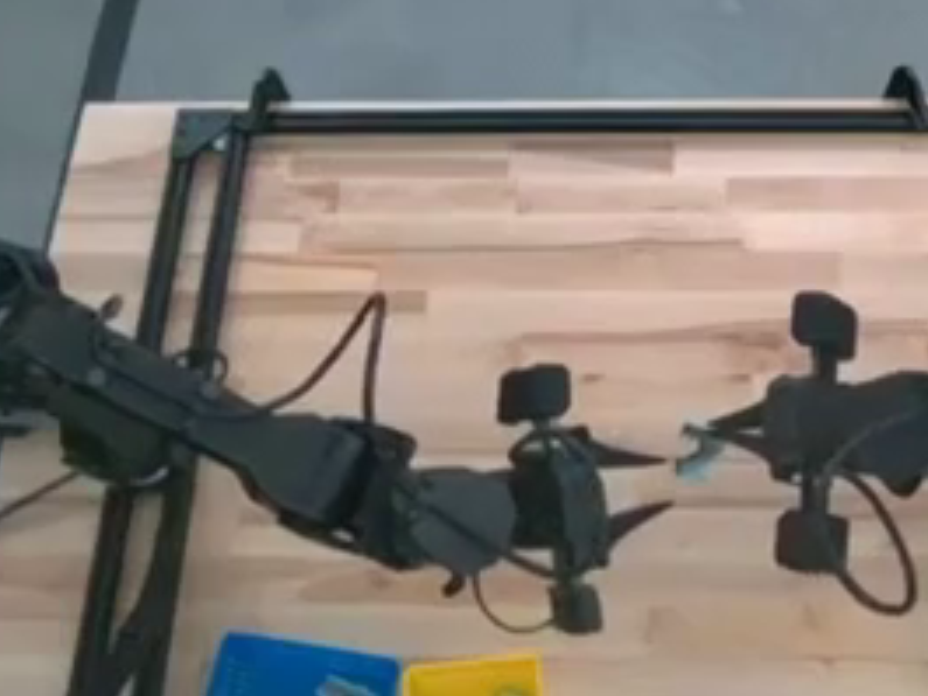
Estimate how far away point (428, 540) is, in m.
0.641
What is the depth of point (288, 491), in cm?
69.3
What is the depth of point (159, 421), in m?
0.671
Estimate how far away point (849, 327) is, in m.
0.790
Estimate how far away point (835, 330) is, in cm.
76.9
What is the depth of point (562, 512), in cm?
69.0
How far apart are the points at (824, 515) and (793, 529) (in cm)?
2.5
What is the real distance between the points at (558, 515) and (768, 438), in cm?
14.1
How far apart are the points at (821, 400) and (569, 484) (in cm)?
16.7
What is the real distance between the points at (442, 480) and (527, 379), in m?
0.132
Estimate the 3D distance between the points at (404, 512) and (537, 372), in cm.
15.5
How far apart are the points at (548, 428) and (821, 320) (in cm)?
20.3
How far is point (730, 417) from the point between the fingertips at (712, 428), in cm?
2.2
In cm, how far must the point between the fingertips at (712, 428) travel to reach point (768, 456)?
6.7
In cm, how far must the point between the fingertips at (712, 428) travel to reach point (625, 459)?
7.4
